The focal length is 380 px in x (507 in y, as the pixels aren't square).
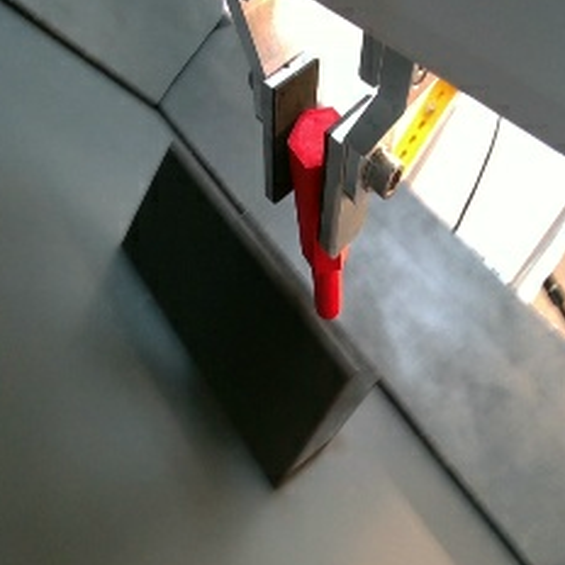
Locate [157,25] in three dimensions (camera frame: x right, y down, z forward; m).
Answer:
(-0.162, -0.249, 0.491)

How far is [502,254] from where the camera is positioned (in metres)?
0.487

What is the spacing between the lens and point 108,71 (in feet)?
1.410

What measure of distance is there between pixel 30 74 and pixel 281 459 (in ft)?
0.871

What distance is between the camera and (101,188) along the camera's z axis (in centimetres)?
22.2

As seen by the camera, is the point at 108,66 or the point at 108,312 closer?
the point at 108,312

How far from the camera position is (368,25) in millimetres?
76

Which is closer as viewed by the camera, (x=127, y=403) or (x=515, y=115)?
(x=515, y=115)

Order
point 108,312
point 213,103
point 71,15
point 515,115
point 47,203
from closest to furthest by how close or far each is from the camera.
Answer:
point 515,115, point 108,312, point 47,203, point 71,15, point 213,103

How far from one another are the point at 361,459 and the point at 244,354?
4.28 inches

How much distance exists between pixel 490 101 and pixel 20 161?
0.641 feet

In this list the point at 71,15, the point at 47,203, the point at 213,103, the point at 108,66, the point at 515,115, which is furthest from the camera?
the point at 213,103

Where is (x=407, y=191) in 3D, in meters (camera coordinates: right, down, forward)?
(0.160, -0.087, 0.482)

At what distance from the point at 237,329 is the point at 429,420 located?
9.97 inches

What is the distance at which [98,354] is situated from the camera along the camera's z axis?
130 mm

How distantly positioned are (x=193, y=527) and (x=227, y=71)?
1.730ft

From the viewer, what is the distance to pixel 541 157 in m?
0.499

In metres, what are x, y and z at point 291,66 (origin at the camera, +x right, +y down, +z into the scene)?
(0.003, -0.055, 0.129)

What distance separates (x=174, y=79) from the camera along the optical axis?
0.523 metres

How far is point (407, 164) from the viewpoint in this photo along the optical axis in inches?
21.33

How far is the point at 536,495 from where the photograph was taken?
325 millimetres

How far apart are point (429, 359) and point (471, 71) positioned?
0.339 meters

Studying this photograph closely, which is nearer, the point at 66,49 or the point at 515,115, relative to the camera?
the point at 515,115
